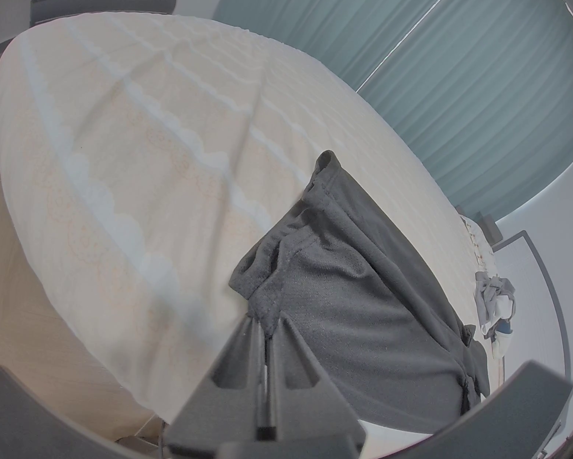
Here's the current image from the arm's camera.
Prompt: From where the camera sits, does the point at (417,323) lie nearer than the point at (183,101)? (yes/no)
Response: no

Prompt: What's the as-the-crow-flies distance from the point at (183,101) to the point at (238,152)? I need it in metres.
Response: 0.074 m

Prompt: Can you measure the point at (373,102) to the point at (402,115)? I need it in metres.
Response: 0.248 m

